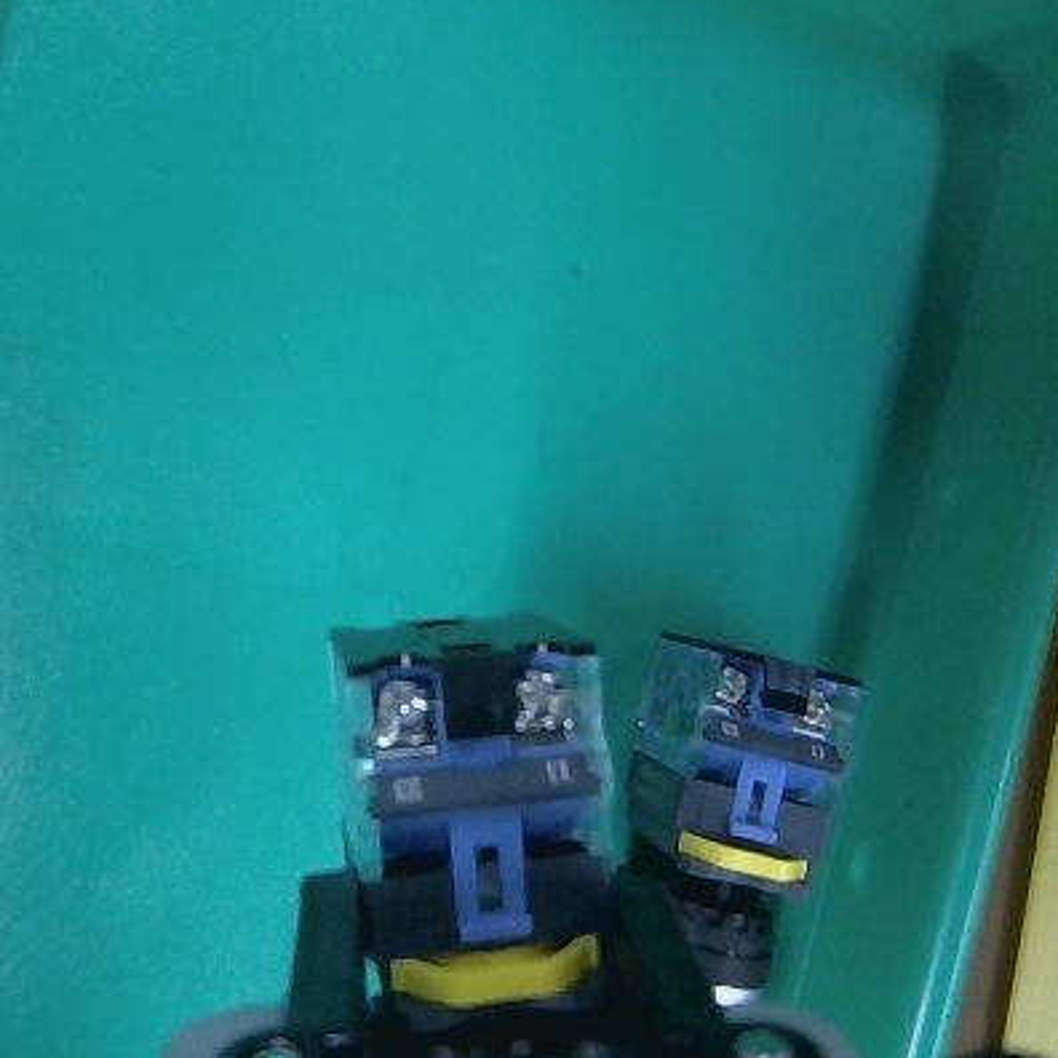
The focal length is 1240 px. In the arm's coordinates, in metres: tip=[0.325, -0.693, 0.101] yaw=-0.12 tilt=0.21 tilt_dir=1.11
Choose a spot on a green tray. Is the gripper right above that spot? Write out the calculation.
Green tray: at (287, 252)
Spot straight below the gripper: (481, 952)
Gap right in the picture: about -0.024 m
Gap up in the picture: about 0.119 m
Picture right, in the arm's axes = (cos(yaw), sin(yaw)) = (cos(-0.12), sin(-0.12)) = (0.993, -0.120)
Picture up, in the arm's axes = (-sin(yaw), cos(yaw)) = (0.120, 0.993)
Move = gap right * picture right + gap up * picture up = -0.024 * (0.993, -0.120) + 0.119 * (0.120, 0.993) = (-0.010, 0.121) m
New position = tip + move = (0.325, -0.693) + (-0.010, 0.121) = (0.315, -0.572) m
Length of the move = sqrt((-0.010)^2 + 0.121^2) = 0.121 m
Lined up (within 0.02 m)? 0.121 >= 0.02, so no
